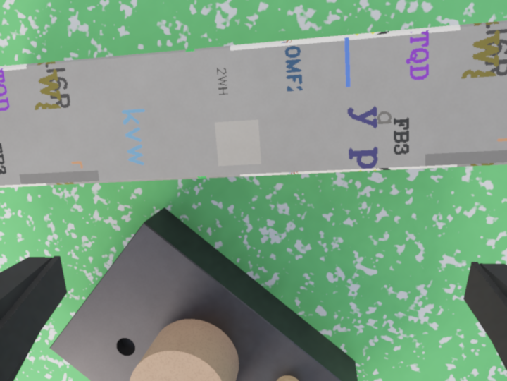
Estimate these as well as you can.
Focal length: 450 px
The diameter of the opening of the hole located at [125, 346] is 1.0cm.
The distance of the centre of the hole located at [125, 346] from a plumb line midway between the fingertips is 11.6cm.
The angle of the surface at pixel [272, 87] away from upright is 90 degrees.
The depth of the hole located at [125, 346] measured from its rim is 0.7cm.
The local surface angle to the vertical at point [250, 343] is 90 degrees.
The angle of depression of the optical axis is 76 degrees.
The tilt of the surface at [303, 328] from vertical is 0 degrees.
